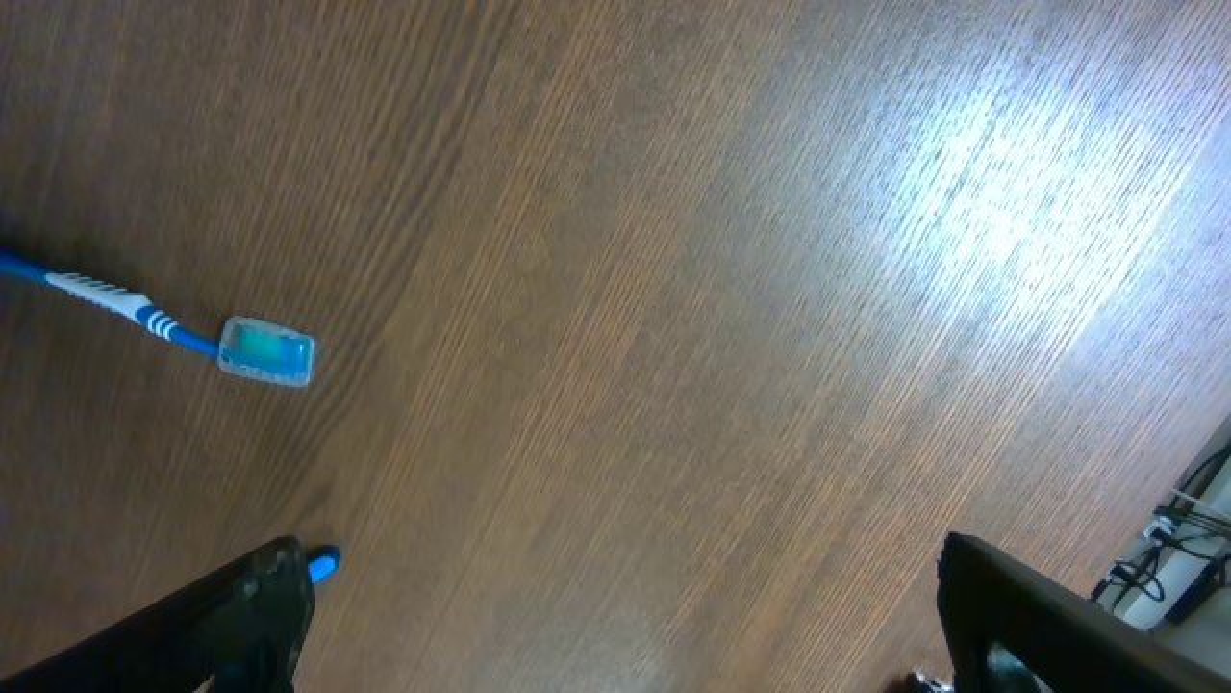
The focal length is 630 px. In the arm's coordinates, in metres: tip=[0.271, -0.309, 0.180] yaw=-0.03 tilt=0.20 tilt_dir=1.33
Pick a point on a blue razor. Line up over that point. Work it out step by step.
Blue razor: at (262, 353)
Where the gripper would land: (594, 322)
Gap right in the image ≈ -0.145 m
Gap up in the image ≈ -0.012 m
Image right, in the arm's axes = (cos(yaw), sin(yaw)) = (cos(-0.03), sin(-0.03)) = (1.000, -0.030)
Image up, in the arm's axes = (-sin(yaw), cos(yaw)) = (0.030, 1.000)
Move = gap right × image right + gap up × image up = -0.145 × (1.000, -0.030) + (-0.012) × (0.030, 1.000) = (-0.145, -0.008) m
Goal = tip + move = (0.271, -0.309) + (-0.145, -0.008) = (0.126, -0.317) m
Length of the move = √((-0.145)² + (-0.008)²) = 0.145 m
Lined up before moving (within 0.02 m)? 0.145 ≥ 0.02, so no
